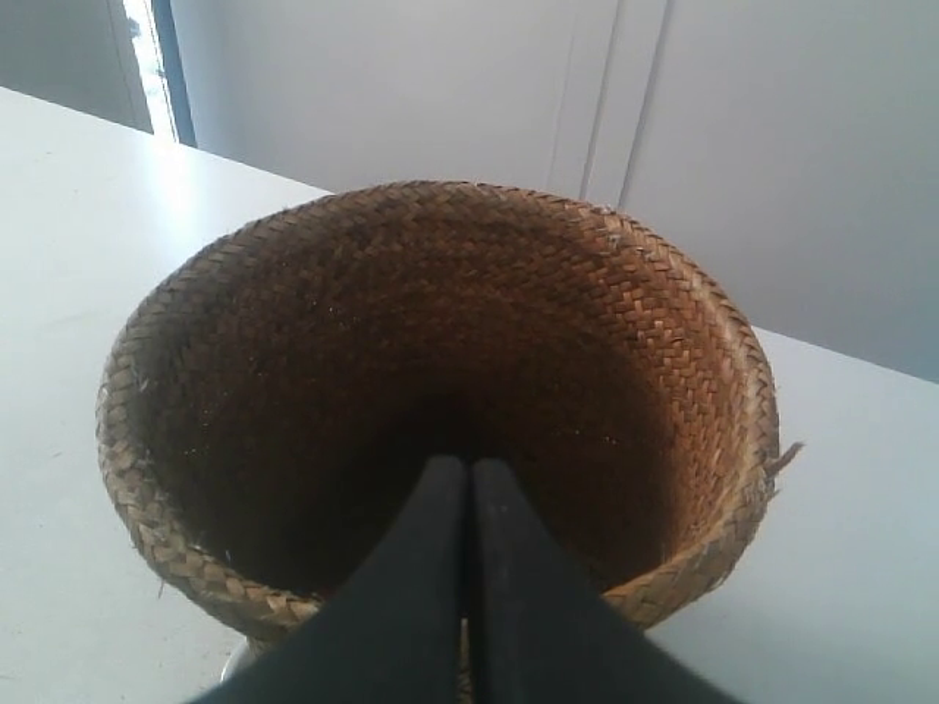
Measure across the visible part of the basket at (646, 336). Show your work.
True size ≈ 24.3 cm
Opposite edges: (98, 419), (774, 395)
Size in pixels = √((774 − 98)² + (419 − 395)²) = 676 px
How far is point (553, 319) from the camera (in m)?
0.41
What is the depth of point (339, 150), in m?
1.51
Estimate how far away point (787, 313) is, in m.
1.28
